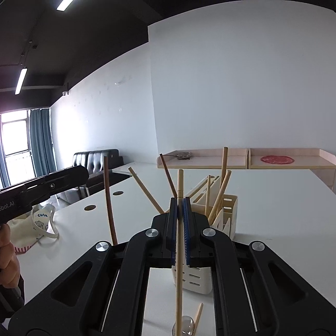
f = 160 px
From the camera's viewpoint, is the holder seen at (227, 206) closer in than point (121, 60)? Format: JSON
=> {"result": true}
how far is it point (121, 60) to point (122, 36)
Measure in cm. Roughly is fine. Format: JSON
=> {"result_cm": 48}
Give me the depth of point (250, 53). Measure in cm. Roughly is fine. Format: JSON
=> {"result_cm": 111}
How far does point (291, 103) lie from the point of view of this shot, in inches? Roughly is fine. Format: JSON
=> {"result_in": 42}
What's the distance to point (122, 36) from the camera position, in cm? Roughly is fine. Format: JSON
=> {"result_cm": 193}
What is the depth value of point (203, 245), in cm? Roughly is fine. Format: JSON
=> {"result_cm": 8}
